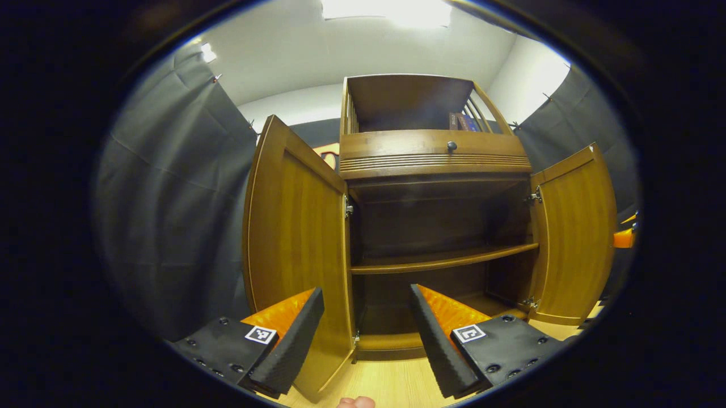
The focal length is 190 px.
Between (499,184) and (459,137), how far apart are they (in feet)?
0.666

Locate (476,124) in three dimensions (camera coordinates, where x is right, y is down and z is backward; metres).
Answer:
(0.509, -0.417, -0.611)

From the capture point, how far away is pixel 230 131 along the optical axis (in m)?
0.749

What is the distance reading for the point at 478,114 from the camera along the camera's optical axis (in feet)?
1.825

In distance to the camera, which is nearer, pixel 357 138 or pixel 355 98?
pixel 357 138

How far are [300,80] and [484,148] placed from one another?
2526 millimetres

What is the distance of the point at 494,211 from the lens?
1.989 ft

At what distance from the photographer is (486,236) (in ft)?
2.133

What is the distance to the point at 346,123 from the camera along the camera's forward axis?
51.9 centimetres

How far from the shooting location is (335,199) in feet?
1.158

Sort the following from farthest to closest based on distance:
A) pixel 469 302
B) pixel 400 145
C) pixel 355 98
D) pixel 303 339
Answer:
pixel 355 98
pixel 469 302
pixel 400 145
pixel 303 339

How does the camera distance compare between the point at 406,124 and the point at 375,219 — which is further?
the point at 406,124

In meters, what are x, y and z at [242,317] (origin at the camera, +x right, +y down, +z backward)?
(-0.592, 0.621, -0.588)

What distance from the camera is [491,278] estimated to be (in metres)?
0.590

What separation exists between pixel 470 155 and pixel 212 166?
103.7cm

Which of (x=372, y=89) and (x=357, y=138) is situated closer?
(x=357, y=138)

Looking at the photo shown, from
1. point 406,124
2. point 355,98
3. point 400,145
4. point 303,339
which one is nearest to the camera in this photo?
point 303,339

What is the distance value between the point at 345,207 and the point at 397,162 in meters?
0.171

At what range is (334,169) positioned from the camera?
3.047 feet

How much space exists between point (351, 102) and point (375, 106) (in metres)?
0.151

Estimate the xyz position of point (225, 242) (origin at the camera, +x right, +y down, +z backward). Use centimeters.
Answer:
(-65.4, 19.3, -67.6)

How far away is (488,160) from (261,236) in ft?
1.686

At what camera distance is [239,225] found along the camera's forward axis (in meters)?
0.793
